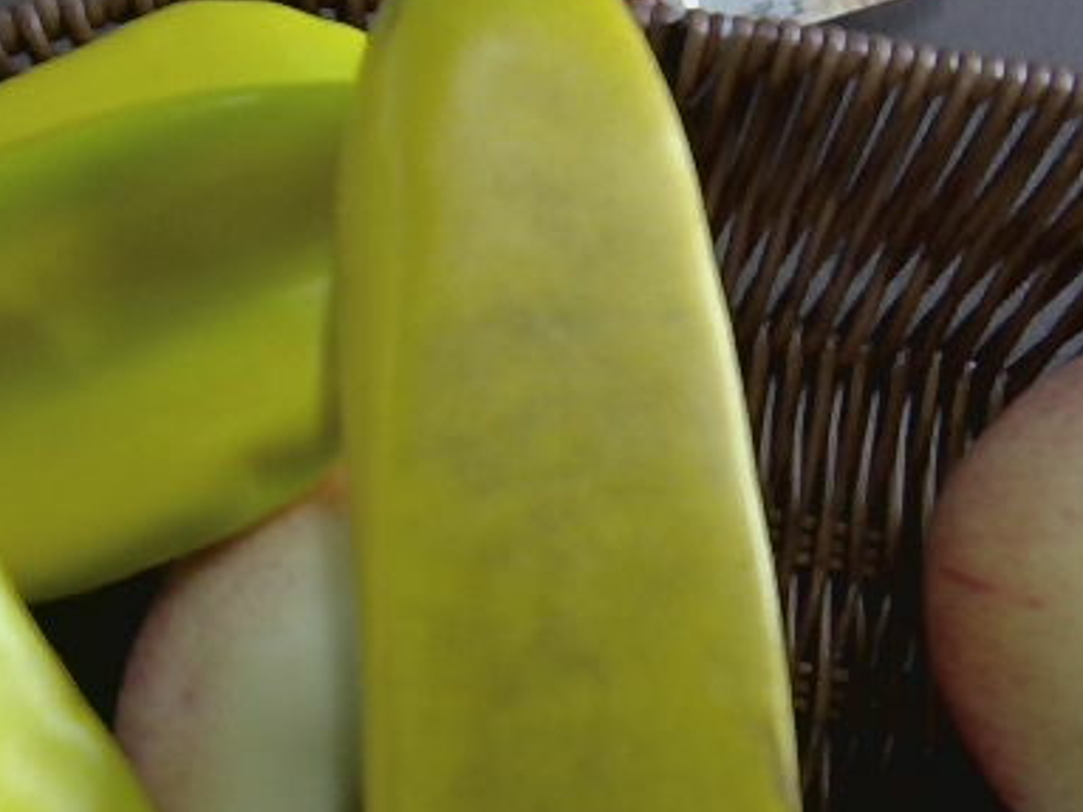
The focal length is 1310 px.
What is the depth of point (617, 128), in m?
0.097
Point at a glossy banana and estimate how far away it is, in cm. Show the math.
Location: (80, 267)
Edge pixels: (38, 69), (247, 524)
Apparent size = √((247 - 38)² + (524 - 69)²) = 501 px
Actual size ≈ 6.2 cm
Distance from the camera = focal length · actual size / apparent size = 1310 · 6.2 / 501 = 16.2 cm
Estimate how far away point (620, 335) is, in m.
0.092
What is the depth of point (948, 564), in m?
0.185
